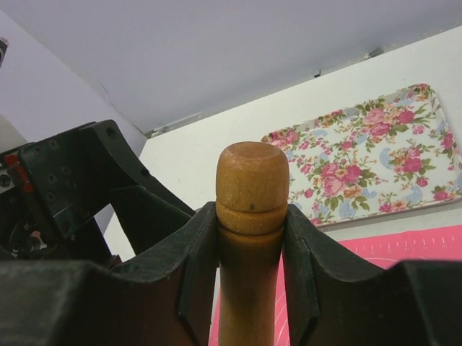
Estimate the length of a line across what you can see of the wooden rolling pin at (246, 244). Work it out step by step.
True size ≈ 2.5 cm
Endpoints: (219, 244), (281, 244)
Apparent size = 281 - 219 = 62 px
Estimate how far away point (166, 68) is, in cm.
72.8
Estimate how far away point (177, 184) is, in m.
0.669
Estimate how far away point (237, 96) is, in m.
0.768
